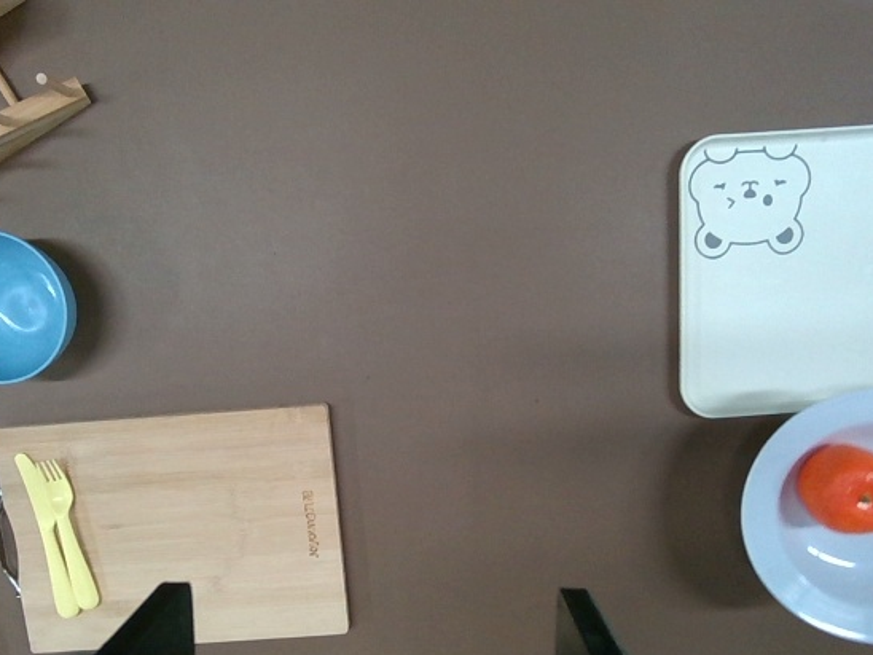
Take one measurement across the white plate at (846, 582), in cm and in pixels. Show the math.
Actual span ≈ 23.2 cm
Edge pixels: (830, 400), (830, 631)
Span in the image = 631 − 400 = 231 px
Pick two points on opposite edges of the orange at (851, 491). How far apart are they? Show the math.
Actual span ≈ 8.2 cm
Edge pixels: (841, 531), (862, 448)
Span in the image = √((862 − 841)² + (531 − 448)²) = 86 px
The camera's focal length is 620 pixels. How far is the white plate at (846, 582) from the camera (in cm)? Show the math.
Depth = focal length × actual span / span in the image = 620 × 23.2 / 231 = 62.3 cm
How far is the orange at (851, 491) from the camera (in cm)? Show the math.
Depth = focal length × actual span / span in the image = 620 × 8.2 / 86 = 59.1 cm
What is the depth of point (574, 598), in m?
0.14
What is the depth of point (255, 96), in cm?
56.5
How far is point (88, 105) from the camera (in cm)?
56.5
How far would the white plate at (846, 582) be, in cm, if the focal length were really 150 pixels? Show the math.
Depth = focal length × actual span / span in the image = 150 × 23.2 / 231 = 15.1 cm
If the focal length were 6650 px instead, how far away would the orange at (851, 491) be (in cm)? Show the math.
Depth = focal length × actual span / span in the image = 6650 × 8.2 / 86 = 634.1 cm
